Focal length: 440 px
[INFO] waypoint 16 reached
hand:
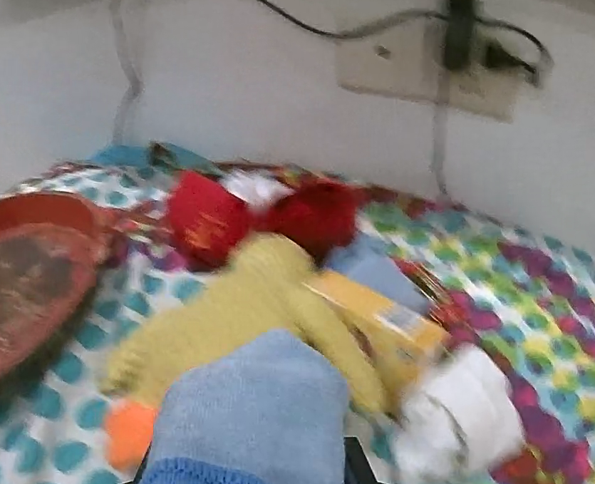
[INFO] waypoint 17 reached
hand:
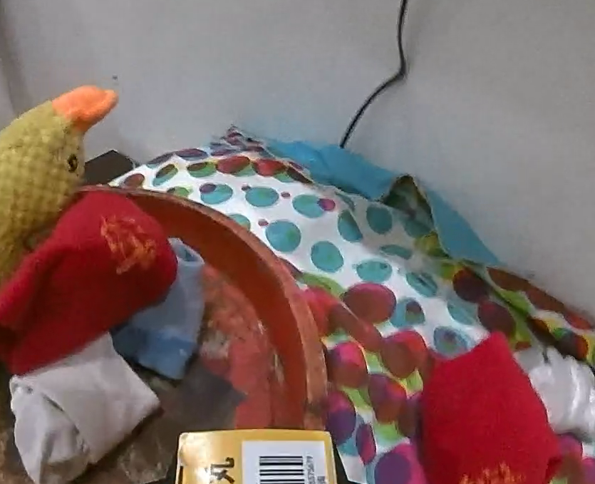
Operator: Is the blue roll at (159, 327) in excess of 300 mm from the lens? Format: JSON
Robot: {"result": false}
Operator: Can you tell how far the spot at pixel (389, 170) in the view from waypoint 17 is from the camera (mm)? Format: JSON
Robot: {"result_mm": 349}
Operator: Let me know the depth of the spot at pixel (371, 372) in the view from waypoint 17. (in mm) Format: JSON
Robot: {"result_mm": 228}
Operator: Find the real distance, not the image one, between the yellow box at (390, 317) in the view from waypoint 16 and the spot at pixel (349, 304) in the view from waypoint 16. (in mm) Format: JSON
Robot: {"result_mm": 25}
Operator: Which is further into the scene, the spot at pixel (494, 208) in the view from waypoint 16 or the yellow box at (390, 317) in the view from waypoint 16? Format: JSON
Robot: {"result": "spot at pixel (494, 208) in the view from waypoint 16"}
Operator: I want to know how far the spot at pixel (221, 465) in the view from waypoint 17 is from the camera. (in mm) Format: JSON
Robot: {"result_mm": 70}
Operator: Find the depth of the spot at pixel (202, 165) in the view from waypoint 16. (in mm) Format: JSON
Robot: {"result_mm": 511}
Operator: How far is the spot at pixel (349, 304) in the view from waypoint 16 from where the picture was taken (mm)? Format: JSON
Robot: {"result_mm": 247}
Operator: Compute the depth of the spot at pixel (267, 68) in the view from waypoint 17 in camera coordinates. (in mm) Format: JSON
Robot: {"result_mm": 411}
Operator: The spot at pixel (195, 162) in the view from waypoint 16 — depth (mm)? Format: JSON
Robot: {"result_mm": 518}
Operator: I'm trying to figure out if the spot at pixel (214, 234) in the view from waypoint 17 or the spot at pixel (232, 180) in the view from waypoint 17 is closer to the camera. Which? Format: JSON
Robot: {"result": "spot at pixel (214, 234) in the view from waypoint 17"}
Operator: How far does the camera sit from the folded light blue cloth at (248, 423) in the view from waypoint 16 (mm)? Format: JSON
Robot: {"result_mm": 86}
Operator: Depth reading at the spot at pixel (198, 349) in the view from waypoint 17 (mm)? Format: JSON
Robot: {"result_mm": 234}
